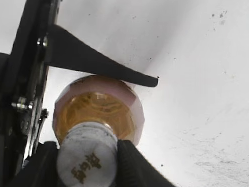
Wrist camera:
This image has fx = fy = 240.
(1) How far does the grey-white cap at pixel (86, 158) sit from the gripper fingertips? Report lengths in m. Roughly is fine. Digits only.
Solution: 0.01
